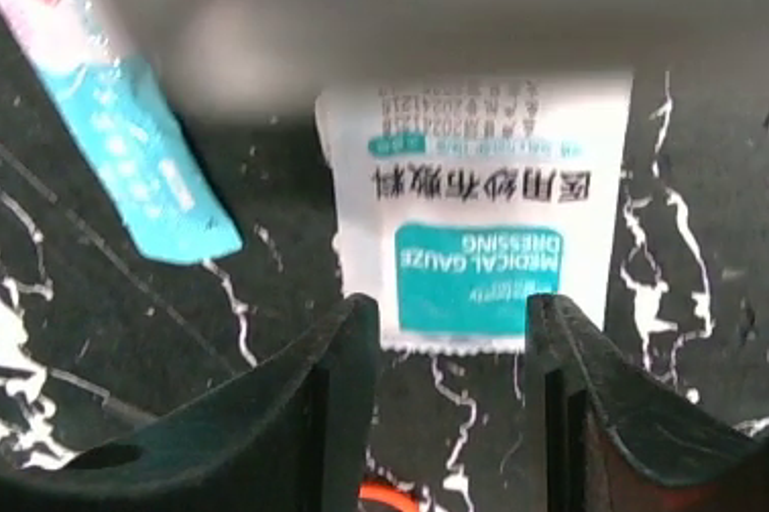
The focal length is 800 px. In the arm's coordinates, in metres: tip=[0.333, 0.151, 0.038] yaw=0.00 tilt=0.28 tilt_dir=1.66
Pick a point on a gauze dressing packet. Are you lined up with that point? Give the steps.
Gauze dressing packet: pixel (477, 187)
Where the gripper would land: (455, 233)
Offset right in the image ≈ 0.004 m
Offset up in the image ≈ 0.011 m
Image right, in the arm's axes = (cos(yaw), sin(yaw)) = (cos(0.00), sin(0.00)) = (1.000, 0.000)
Image up, in the arm's axes = (-sin(yaw), cos(yaw)) = (0.000, 1.000)
Move = offset right × image right + offset up × image up = 0.004 × (1.000, 0.000) + 0.011 × (0.000, 1.000) = (0.004, 0.011) m
New position = tip + move = (0.333, 0.151) + (0.004, 0.011) = (0.337, 0.162) m
Length of the move = √(0.004² + 0.011²) = 0.012 m
Lined up (within 0.02 m)? 0.012 < 0.02, so yes
